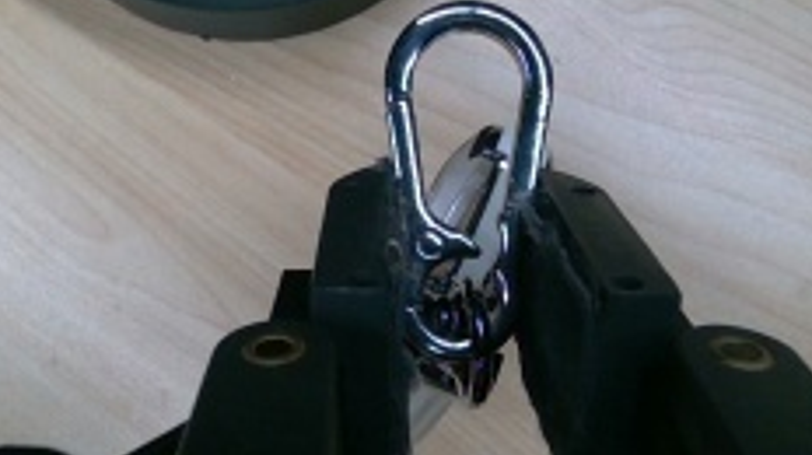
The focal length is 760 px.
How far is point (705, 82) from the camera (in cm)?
23.9
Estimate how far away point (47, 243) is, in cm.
23.1
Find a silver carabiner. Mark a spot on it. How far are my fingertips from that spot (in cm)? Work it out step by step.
Where the fingertips would meet: pixel (458, 250), depth ≈ 11.2 cm
Silver carabiner: pixel (456, 316), depth ≈ 10.5 cm
Forward = object depth - fingertip depth = 10.5 - 11.2 = -0.7 cm
Right of the fingertips ≈ -0.1 cm
Down from the fingertips ≈ 0.9 cm
Distance = sqrt(forward^2 + right^2 + down^2) = sqrt((-0.7)^2 + (-0.1)^2 + 0.9^2) = 1.1 cm
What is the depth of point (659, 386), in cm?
7.8
